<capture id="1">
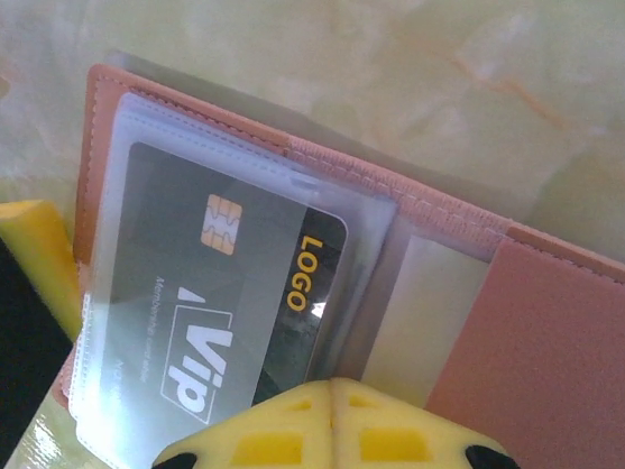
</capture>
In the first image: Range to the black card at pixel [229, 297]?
3.8 inches.

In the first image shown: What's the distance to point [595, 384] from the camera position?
2.9 inches.

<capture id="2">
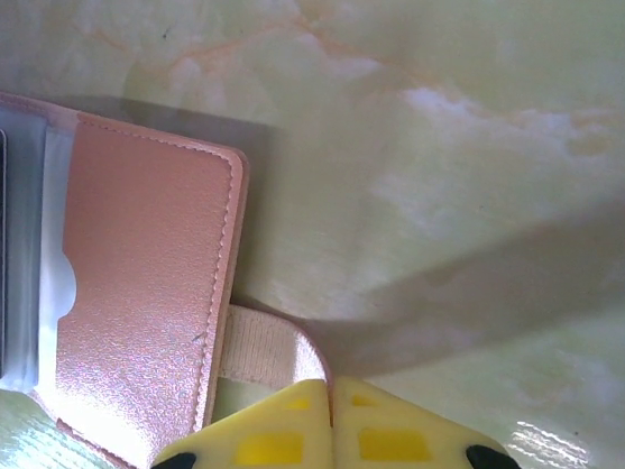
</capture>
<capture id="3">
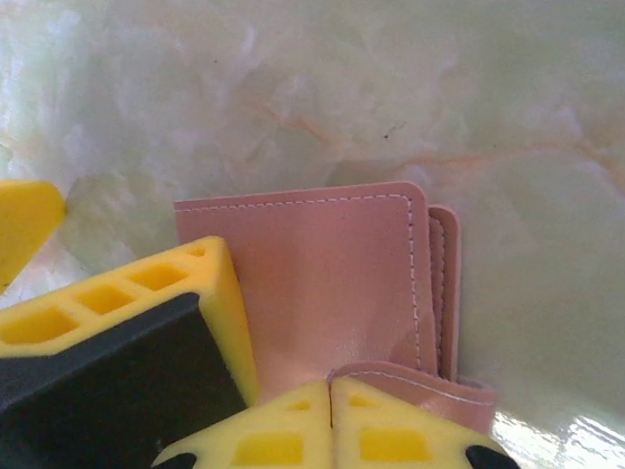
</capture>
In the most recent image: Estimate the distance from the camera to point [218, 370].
3.3 inches.

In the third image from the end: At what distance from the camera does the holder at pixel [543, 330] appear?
2.9 inches.

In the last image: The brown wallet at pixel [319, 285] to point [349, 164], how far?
1.2 inches.

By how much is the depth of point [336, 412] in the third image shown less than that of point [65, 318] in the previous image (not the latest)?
2.4 inches.

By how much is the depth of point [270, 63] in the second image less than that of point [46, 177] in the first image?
0.8 inches.

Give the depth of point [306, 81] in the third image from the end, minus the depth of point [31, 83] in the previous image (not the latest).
-2.1 inches.

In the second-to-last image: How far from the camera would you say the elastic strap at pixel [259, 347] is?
4.7 inches.

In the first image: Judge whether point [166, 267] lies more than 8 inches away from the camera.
No.

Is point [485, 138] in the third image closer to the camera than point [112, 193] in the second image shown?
Yes.

